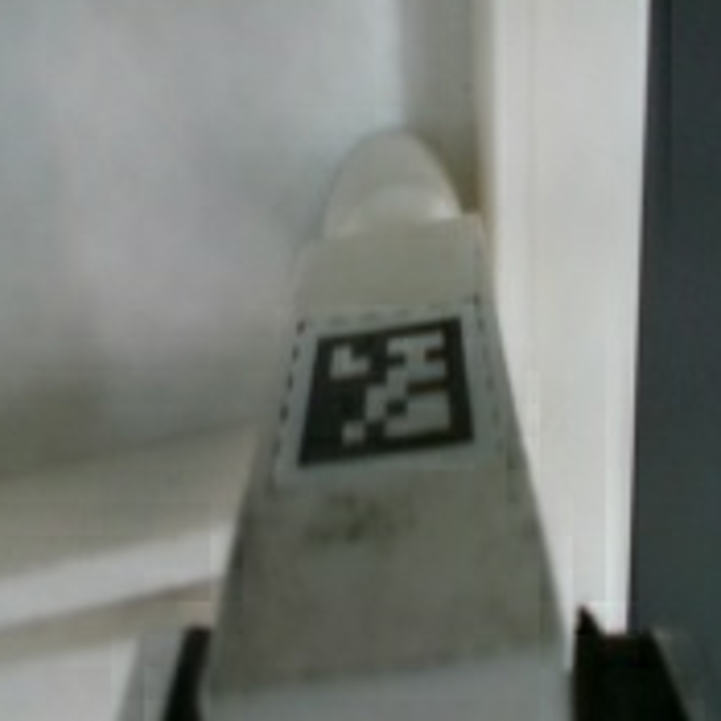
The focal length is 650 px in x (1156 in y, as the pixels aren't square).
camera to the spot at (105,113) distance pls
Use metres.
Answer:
I'd estimate 0.141 metres.
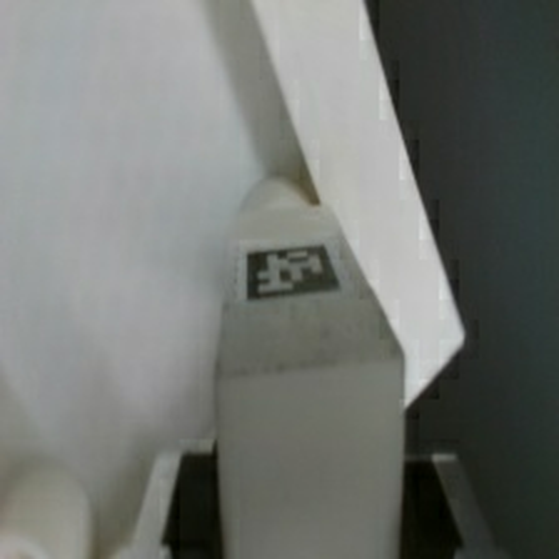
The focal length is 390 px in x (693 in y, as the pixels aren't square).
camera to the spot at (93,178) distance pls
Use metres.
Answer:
I'd estimate 0.146 metres.
